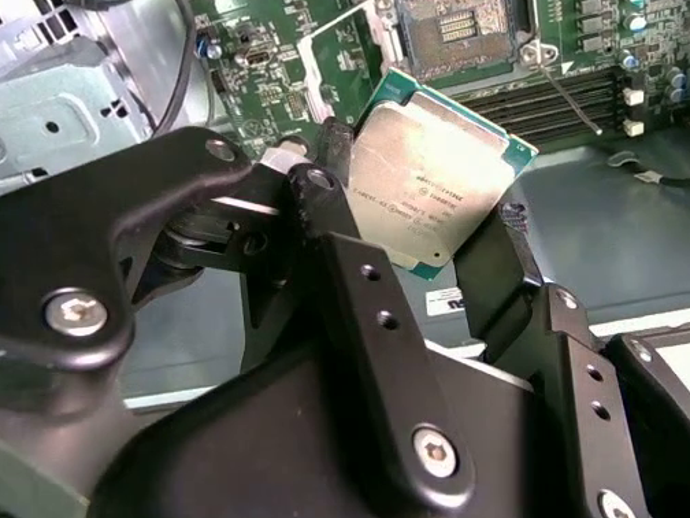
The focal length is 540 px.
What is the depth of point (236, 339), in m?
0.278
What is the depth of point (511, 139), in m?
0.142
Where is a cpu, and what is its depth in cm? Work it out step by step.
Location: (429, 185)
Edges: (353, 141), (486, 216)
Apparent span = sqrt((486 - 353)**2 + (216 - 141)**2) = 153 px
Real span ~ 4.2 cm
Distance from the camera = focal length * real span / apparent span = 540 * 4.2 / 153 = 14.8 cm
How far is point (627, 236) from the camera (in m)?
0.270
